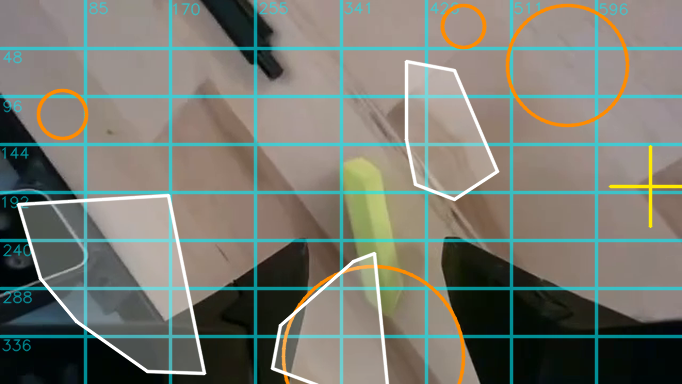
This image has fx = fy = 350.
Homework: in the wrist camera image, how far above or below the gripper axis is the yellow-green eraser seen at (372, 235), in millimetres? 3 mm up
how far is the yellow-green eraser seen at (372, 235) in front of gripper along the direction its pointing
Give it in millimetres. 5 mm
